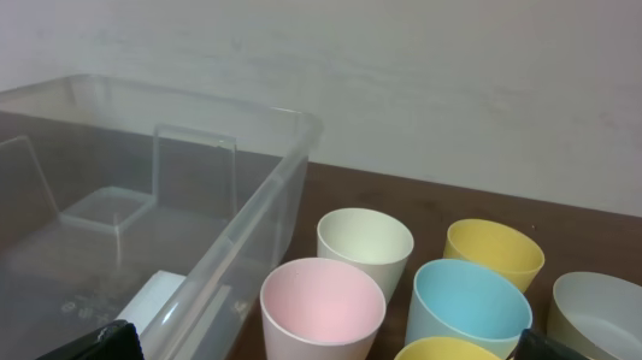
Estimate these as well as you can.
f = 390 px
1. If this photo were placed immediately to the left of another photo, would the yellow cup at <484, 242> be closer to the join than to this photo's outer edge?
Yes.
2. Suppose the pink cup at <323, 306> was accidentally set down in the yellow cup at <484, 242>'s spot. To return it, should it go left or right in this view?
Left.
